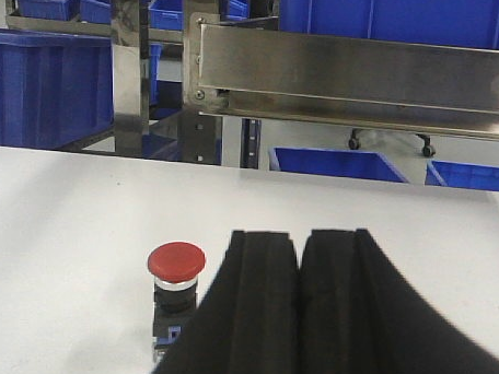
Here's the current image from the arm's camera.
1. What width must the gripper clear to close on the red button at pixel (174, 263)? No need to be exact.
Around 4 cm across.
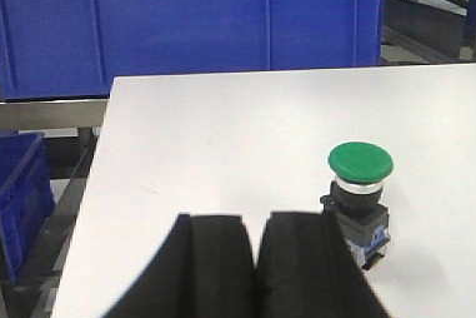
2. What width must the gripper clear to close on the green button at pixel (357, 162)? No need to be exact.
Around 4 cm across.
